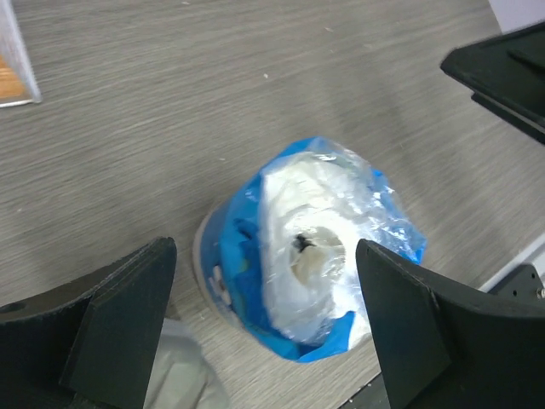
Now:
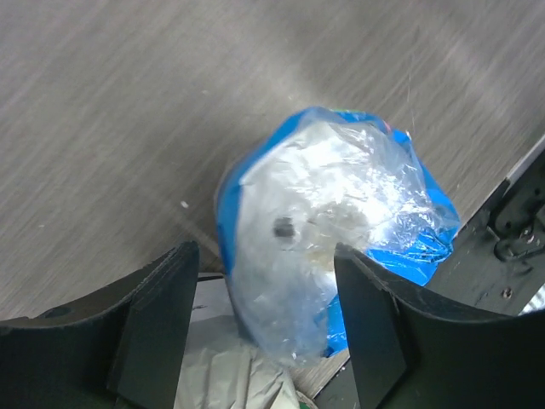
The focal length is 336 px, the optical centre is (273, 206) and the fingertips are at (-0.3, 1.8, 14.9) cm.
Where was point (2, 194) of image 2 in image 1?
[0, 167]
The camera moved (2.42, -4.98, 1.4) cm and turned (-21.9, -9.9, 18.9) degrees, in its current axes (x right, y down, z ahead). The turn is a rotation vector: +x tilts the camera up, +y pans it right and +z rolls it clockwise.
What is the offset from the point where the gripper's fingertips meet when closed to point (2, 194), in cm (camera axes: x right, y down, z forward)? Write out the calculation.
Match in image 1: (0, 167)
Lens distortion: small
Corrected for the turn = (0, 167) rotated by (21.9, 9.9, -18.9) degrees = (53, 122)
Parallax in y = 122 - 194 = -72 px
Pixels from centre = 122 - 206 = -84 px
Depth = (focal length · move down - pixels from centre · move ahead) / parallax = (336 · (-4.98) - (-84) · 1.4) / (-72) = (-1673.28 - (-117.6)) / (-72) = -1555.68 / (-72) = 21.6 cm
Right of the camera ≈ -17.8 cm
Down from the camera ≈ -0.8 cm
Offset = (right, down, depth) - fingertips = (-17.8, -0.8, 21.6) - (-0.3, 1.8, 14.9) = (-17.5, -2.6, 6.7) cm
Between the fingers? no
